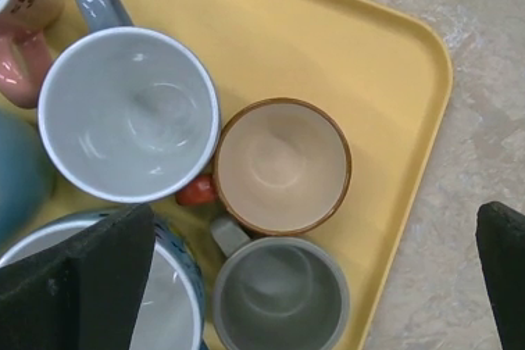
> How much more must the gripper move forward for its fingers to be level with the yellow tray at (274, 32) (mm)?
161 mm
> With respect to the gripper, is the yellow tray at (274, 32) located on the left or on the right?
left
